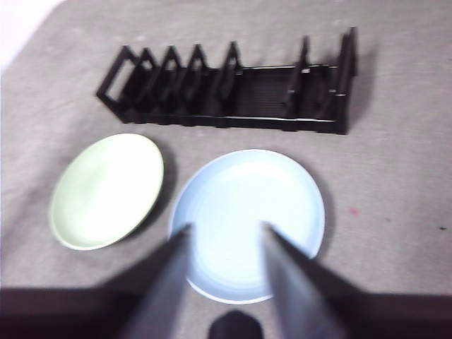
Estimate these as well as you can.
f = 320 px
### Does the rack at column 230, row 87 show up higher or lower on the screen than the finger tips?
higher

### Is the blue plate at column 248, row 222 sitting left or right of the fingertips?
right

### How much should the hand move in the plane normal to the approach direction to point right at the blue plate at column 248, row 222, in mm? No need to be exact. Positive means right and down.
(22, 145)

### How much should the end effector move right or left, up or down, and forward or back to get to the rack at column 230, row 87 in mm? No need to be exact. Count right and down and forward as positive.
(-1, -7, 421)

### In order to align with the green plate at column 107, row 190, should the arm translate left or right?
left

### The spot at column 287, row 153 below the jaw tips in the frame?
no

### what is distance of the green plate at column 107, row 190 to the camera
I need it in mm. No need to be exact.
527

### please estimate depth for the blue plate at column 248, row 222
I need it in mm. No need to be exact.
416

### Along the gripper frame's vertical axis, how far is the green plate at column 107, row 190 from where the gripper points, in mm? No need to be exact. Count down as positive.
152

